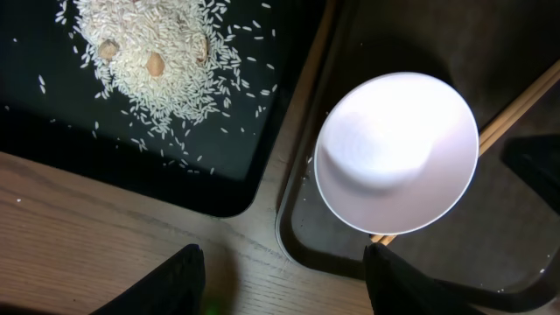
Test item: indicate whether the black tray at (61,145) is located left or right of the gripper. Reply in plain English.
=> left
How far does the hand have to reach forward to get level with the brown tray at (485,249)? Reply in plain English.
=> Approx. 14.2 cm.
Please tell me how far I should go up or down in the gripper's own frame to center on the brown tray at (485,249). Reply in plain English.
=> For the arm to point straight at the brown tray at (485,249), its up/down shift in the tool frame is 13.4 cm down.
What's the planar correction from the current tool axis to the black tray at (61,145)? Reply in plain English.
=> Shift 18.2 cm to the left and 2.1 cm down.
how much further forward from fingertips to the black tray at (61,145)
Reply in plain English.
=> Approximately 14.2 cm.
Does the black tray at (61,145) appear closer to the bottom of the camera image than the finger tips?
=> No.
